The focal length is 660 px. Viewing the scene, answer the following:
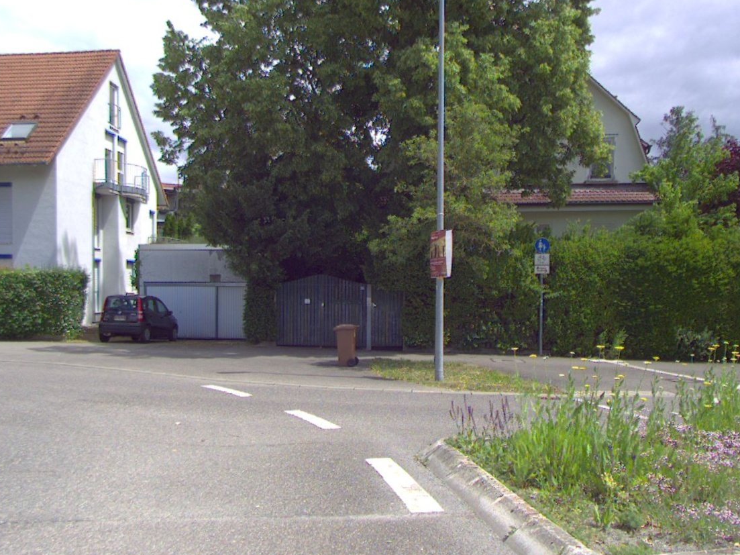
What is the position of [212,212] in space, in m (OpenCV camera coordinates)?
(-4.41, -1.73, 18.28)

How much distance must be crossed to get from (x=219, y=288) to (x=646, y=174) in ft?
50.1

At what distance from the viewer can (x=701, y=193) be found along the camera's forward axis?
21684mm

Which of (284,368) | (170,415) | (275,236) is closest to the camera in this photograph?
(170,415)

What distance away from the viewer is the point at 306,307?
64.2 ft

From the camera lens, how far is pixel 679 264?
18.5 metres

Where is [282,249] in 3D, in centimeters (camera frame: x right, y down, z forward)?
(-245, -72, 1837)

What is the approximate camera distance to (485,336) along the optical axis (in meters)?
19.3

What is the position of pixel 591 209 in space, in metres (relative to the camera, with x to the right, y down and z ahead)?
(8.05, -2.38, 24.68)

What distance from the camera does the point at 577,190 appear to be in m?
24.4

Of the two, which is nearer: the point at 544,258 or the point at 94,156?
the point at 544,258

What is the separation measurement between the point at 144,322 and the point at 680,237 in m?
16.0

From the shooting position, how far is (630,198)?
24032mm

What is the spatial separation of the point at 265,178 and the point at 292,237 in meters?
1.75

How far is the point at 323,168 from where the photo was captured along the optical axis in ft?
59.0

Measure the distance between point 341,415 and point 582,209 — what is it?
62.1 feet

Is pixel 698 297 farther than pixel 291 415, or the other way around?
pixel 698 297

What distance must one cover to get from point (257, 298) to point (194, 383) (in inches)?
338

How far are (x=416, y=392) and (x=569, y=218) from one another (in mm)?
11664

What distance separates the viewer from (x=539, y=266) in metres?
19.0

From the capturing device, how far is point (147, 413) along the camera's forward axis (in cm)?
782

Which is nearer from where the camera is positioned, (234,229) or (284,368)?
(284,368)

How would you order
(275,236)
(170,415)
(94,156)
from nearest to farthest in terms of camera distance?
(170,415)
(275,236)
(94,156)
